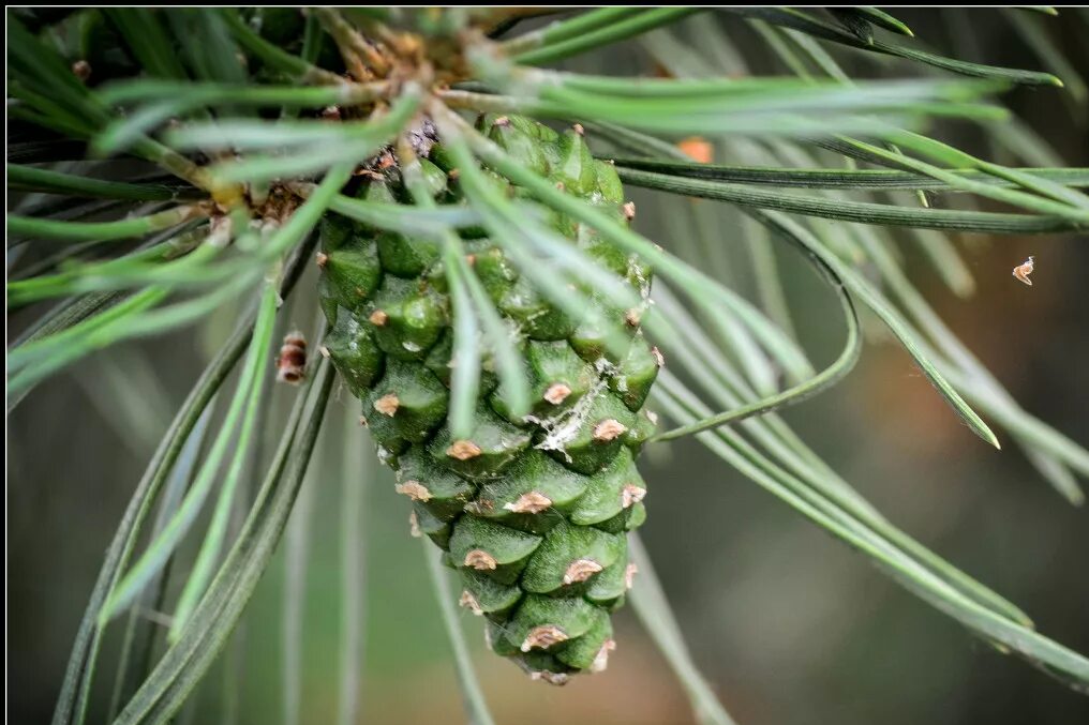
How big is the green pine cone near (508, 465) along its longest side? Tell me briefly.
Approximately 48 mm.
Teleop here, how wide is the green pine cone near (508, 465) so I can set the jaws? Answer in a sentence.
My estimate is 25 mm.
